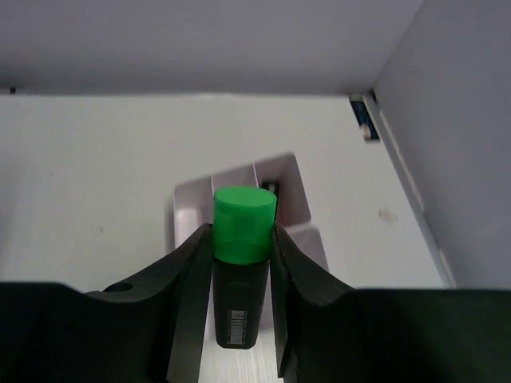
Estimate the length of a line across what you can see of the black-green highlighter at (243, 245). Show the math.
True size ≈ 8.1 cm
Opposite edges: (241, 348), (245, 187)
Size in pixels = √((245 - 241)² + (348 - 187)²) = 161 px
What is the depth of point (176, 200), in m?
0.418
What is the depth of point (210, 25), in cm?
51.0
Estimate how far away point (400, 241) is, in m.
0.498
